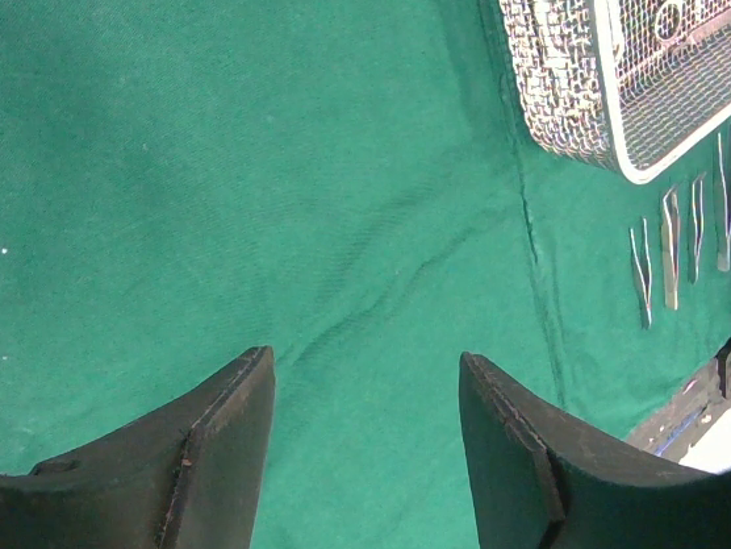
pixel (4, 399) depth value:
22.3 centimeters.
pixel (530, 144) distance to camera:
33.0 centimeters.
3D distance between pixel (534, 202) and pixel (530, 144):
3.6 centimeters.
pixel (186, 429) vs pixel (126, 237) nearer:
Pixel (186, 429).
